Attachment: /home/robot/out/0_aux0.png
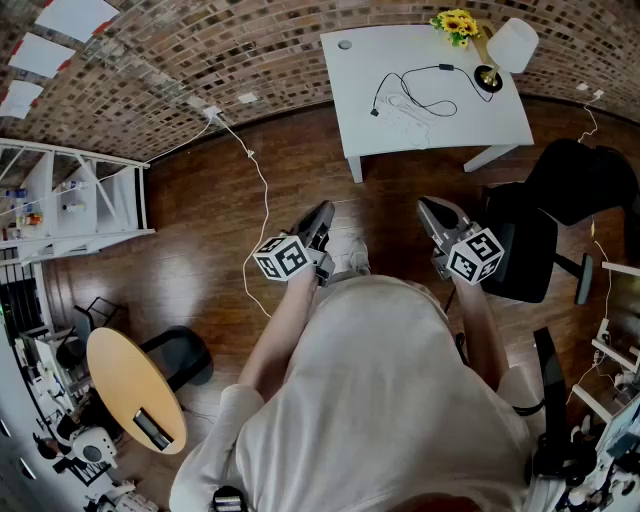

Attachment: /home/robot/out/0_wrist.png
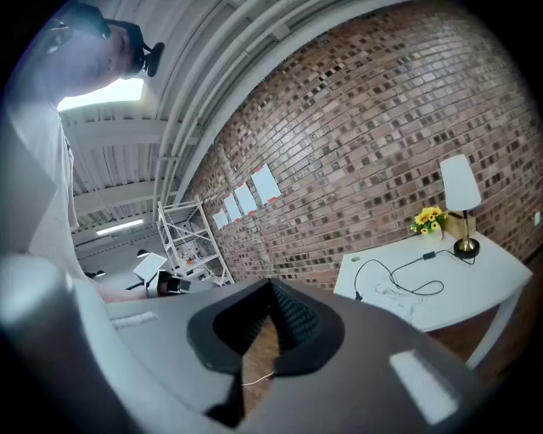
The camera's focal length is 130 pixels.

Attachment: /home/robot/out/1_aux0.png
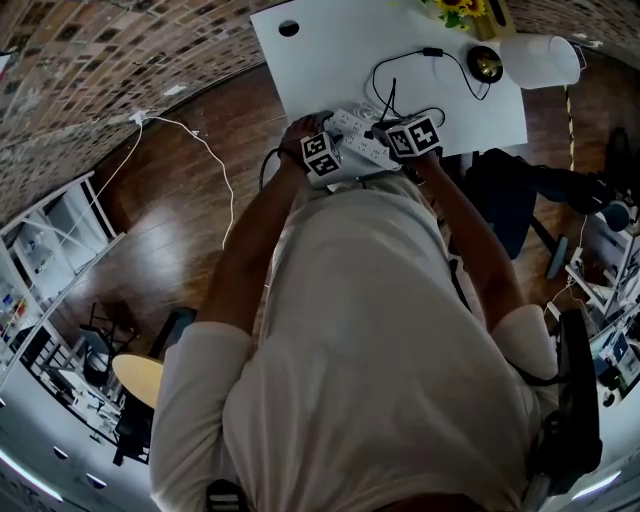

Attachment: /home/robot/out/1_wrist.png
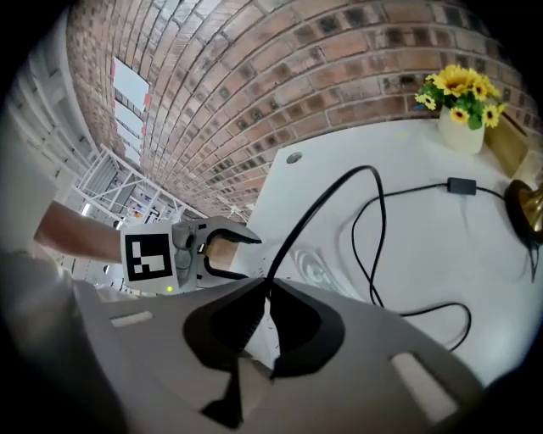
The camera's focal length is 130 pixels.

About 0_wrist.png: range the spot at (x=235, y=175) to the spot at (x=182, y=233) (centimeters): 161
